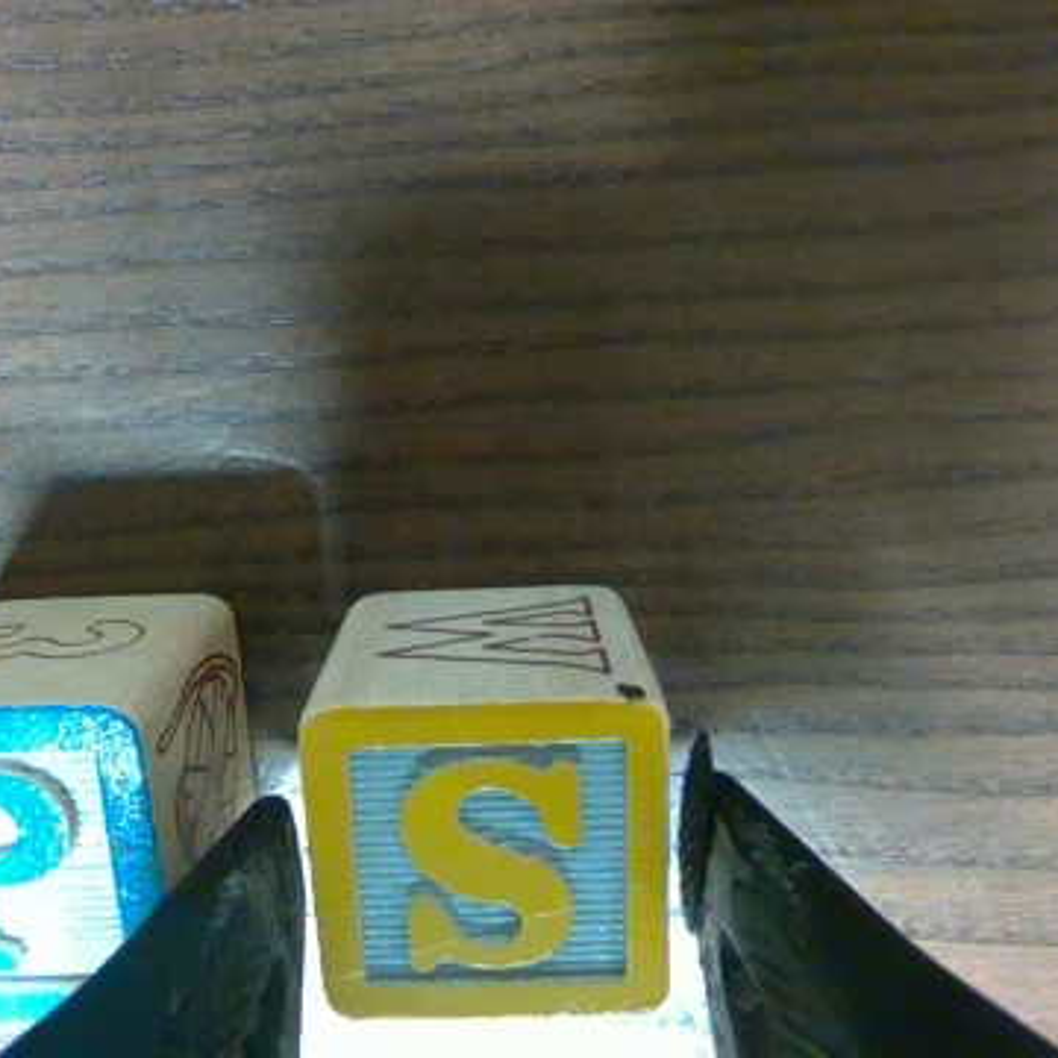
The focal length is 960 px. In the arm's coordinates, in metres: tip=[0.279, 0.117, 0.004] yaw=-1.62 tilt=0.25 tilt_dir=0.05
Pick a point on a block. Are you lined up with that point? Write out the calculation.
Block: at (486, 765)
Spot straight below the gripper: (471, 875)
Error right in the picture ≈ 0.001 m
Error up in the picture ≈ 0.019 m
Picture right, in the arm's axes = (cos(yaw), sin(yaw)) = (cos(-1.62), sin(-1.62)) = (-0.049, -0.999)
Picture up, in the arm's axes = (-sin(yaw), cos(yaw)) = (0.999, -0.049)
Move = error right × picture right + error up × picture up = 0.001 × (-0.049, -0.999) + 0.019 × (0.999, -0.049) = (0.019, -0.002) m
New position = tip + move = (0.279, 0.117) + (0.019, -0.002) = (0.298, 0.115) m
Distance to move = √(0.019² + (-0.002)²) = 0.019 m
Lined up (within 0.02 m)? 0.019 < 0.02, so yes
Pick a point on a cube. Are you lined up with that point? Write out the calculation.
Cube: at (27, 768)
Spot straight below the gripper: (471, 875)
Error right in the picture ≈ -0.036 m
Error up in the picture ≈ 0.017 m
Picture right, in the arm's axes = (cos(yaw), sin(yaw)) = (cos(-1.62), sin(-1.62)) = (-0.049, -0.999)
Picture up, in the arm's axes = (-sin(yaw), cos(yaw)) = (0.999, -0.049)
Move = error right × picture right + error up × picture up = -0.036 × (-0.049, -0.999) + 0.017 × (0.999, -0.049) = (0.019, 0.035) m
New position = tip + move = (0.279, 0.117) + (0.019, 0.035) = (0.298, 0.152) m
Distance to move = √(0.019² + 0.035²) = 0.040 m
Lined up (within 0.02 m)? 0.040 ≥ 0.02, so no
